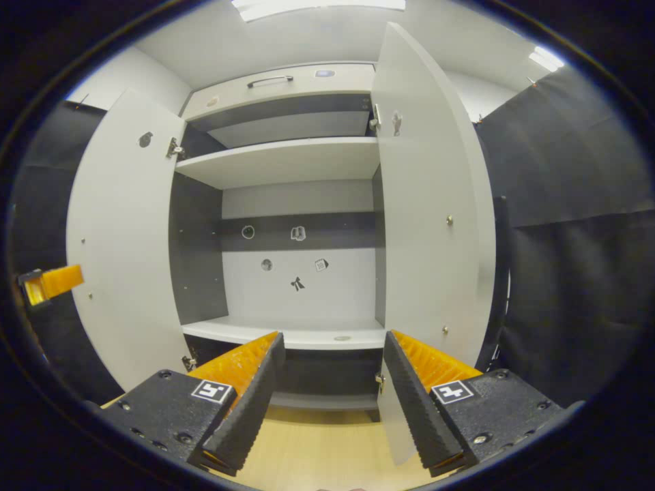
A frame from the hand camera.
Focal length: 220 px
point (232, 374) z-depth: 8 cm
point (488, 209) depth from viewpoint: 11 cm
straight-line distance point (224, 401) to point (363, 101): 59 cm
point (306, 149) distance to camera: 41 cm
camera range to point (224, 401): 6 cm
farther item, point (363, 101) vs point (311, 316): point (311, 316)
